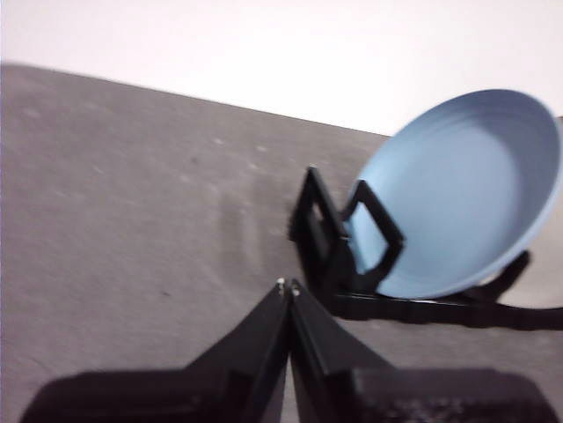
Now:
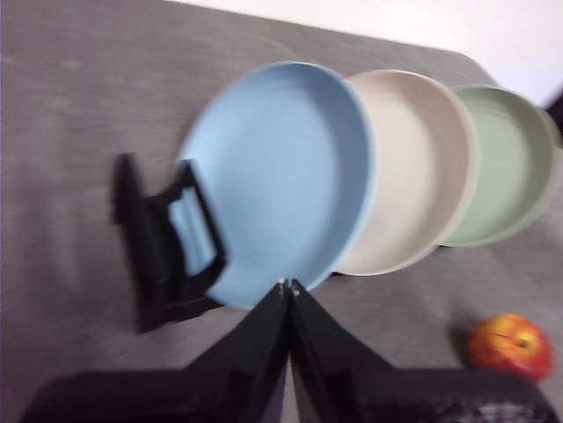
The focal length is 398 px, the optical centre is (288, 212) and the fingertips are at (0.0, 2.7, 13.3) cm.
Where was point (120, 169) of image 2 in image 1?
[305, 181]
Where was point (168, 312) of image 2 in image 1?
[339, 300]
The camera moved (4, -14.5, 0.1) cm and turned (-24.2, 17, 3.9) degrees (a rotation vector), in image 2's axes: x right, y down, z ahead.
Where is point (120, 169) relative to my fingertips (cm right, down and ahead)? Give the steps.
Match in image 1: (305, 181)
Lens distortion: small
Without the rotation = (305, 181) rotated by (24.2, -17, -3.9) degrees = (168, -8)
Shift in y = -8 − 169 = -177 px
Pixels from centre = -8 − 212 = -220 px
Depth = (focal length × move down − pixels from centre × move ahead) ÷ shift = (398 × (-14.5) − (-220) × 0.1) ÷ (-177) = (-5771 − (-22)) ÷ (-177) = -5749 ÷ (-177) = 32.5 cm
Right of the camera ≈ -13.6 cm
Down from the camera ≈ -3.4 cm
From the fingertips = (right, down, depth) − fingertips = (-13.6, -3.4, 32.5) − (0.0, 2.7, 13.3) = (-13.6, -6.1, 19.2) cm
Is that point where the fingertips would close? no
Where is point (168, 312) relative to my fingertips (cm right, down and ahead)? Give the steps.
Match in image 1: (339, 300)
Lens distortion: small
Without the rotation = (339, 300) rotated by (24.2, -17, -3.9) degrees = (218, 129)
Shift in y = 129 − 312 = -183 px
Pixels from centre = 129 − 212 = -83 px
Depth = (focal length × move down − pixels from centre × move ahead) ÷ shift = (398 × (-14.5) − (-83) × 0.1) ÷ (-183) = (-5771 − (-8.3)) ÷ (-183) = -5762.7 ÷ (-183) = 31.5 cm
Right of the camera = (x − centre x) × depth ÷ focal length = (168 − 288) × 31.5 ÷ 398 = -9.5 cm
Down from the camera = (y − centre y) × depth ÷ focal length = (312 − 212) × 31.5 ÷ 398 = 7.9 cm
From the fingertips = (right, down, depth) − fingertips = (-9.5, 7.9, 31.5) − (0.0, 2.7, 13.3) = (-9.5, 5.2, 18.2) cm
Is that point where the fingertips would close? no
